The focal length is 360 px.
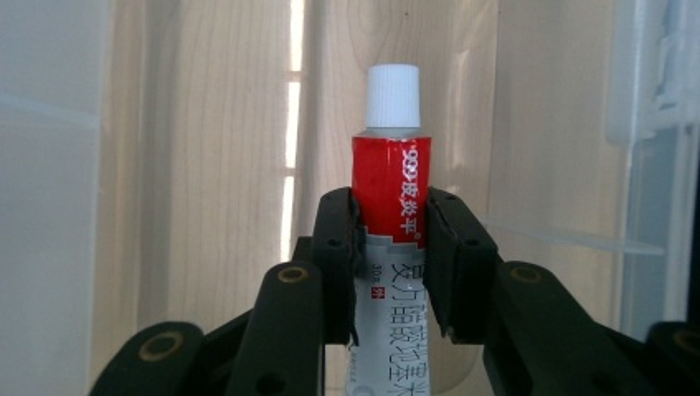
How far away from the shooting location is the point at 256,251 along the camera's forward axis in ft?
0.594

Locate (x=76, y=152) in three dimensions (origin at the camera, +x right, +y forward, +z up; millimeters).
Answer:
(-139, 180, 23)

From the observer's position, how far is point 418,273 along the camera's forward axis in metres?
0.098

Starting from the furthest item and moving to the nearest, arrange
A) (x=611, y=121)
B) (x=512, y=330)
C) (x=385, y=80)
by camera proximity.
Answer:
(x=611, y=121) > (x=385, y=80) > (x=512, y=330)

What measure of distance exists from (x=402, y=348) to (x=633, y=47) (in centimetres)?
18.4

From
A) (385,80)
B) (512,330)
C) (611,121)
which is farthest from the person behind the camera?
(611,121)

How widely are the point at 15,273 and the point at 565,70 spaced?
0.295m

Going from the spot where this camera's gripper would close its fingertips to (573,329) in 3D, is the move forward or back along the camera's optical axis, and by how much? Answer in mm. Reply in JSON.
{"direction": "back", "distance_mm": 56}

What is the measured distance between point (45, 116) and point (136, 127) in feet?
0.153

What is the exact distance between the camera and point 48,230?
18.2cm

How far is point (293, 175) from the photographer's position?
17.9 centimetres

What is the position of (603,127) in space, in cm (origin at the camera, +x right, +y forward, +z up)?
(12.4, 17.5, 3.5)

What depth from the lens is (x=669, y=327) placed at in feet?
0.204

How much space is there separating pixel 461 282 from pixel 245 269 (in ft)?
0.428

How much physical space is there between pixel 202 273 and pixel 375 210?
0.124 m

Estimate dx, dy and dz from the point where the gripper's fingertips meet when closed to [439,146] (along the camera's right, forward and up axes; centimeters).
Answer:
(3.5, 6.3, 3.3)

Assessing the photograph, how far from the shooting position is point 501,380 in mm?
69

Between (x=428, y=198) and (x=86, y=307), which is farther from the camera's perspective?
(x=86, y=307)

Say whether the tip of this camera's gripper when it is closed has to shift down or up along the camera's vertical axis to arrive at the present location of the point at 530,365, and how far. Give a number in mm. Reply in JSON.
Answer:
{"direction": "down", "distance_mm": 19}

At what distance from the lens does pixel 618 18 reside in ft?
0.565

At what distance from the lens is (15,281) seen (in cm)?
18.3

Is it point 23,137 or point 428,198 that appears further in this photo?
point 23,137

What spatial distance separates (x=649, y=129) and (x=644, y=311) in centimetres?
9.0

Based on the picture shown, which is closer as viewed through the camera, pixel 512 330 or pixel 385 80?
pixel 512 330

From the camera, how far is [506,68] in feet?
0.572

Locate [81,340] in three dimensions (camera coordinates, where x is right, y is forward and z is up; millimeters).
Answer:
(-139, 184, -74)

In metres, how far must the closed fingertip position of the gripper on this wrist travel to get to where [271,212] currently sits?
0.082
